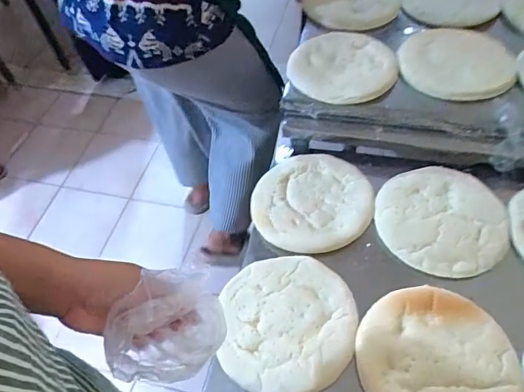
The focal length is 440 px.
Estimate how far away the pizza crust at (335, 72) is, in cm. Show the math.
Opposite edges: (286, 68), (398, 68)
True size ≈ 21.1 cm
Size in the image = 398 − 286 = 112 px
Depth = focal length × true size ÷ size in the image = 440 × 21.1 ÷ 112 = 82.9 cm
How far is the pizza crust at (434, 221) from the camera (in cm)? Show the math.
Opposite edges: (374, 221), (508, 221)
True size ≈ 20.9 cm
Size in the image = 508 − 374 = 134 px
Depth = focal length × true size ÷ size in the image = 440 × 20.9 ÷ 134 = 68.6 cm
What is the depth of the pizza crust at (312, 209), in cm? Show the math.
Opposite edges: (250, 203), (373, 203)
True size ≈ 20.7 cm
Size in the image = 373 − 250 = 123 px
Depth = focal length × true size ÷ size in the image = 440 × 20.7 ÷ 123 = 74.0 cm
